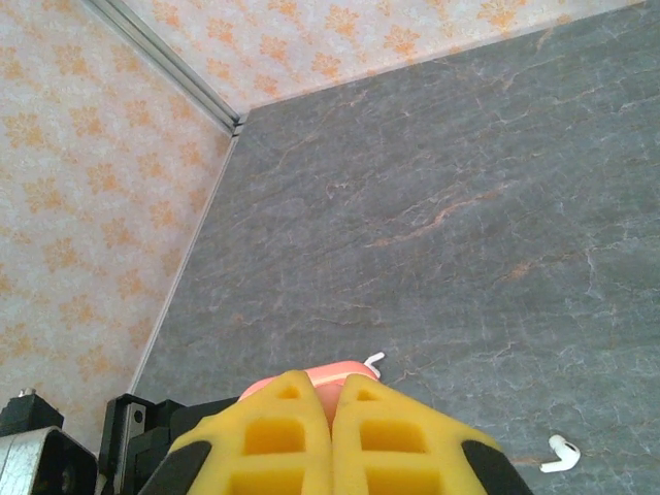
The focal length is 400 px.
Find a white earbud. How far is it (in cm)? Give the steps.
Pixel: (564, 449)
Edges: (557, 471), (567, 440)
Apparent span = √((567 − 557)² + (471 − 440)²) = 33 px
Physical span ≈ 2.6 cm
Depth = focal length × physical span / apparent span = 400 × 2.6 / 33 = 31.5 cm
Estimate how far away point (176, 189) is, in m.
0.798
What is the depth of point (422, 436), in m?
0.068
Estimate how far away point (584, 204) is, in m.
0.395
